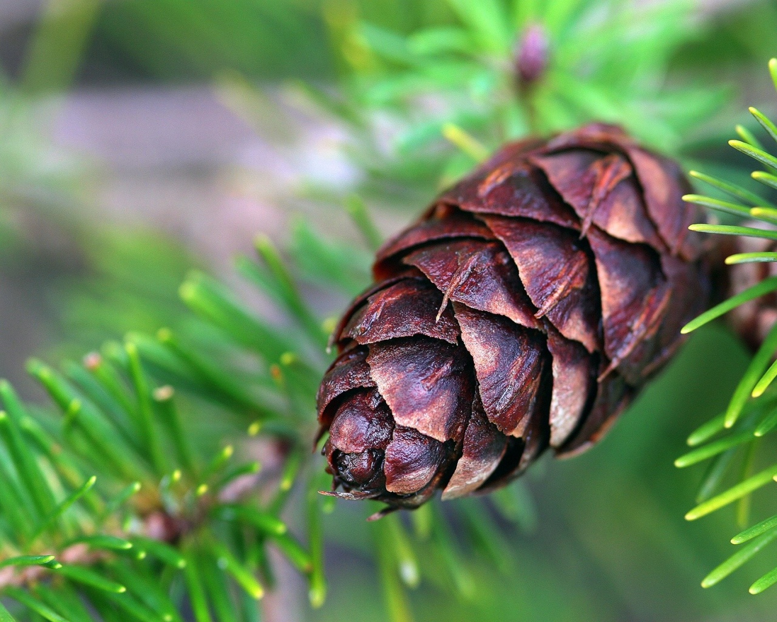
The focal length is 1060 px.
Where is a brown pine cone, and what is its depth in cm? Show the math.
Pixel: (510, 321)
Edges: (333, 488), (675, 165)
Size in pixels = sqrt((675 - 333)^2 + (488 - 165)^2) = 470 px
Actual size ≈ 3.2 cm
Distance from the camera = focal length * actual size / size in pixels = 1060 * 3.2 / 470 = 7.2 cm
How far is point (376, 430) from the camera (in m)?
0.068
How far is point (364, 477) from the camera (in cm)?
6.8
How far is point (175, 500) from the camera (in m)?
0.091
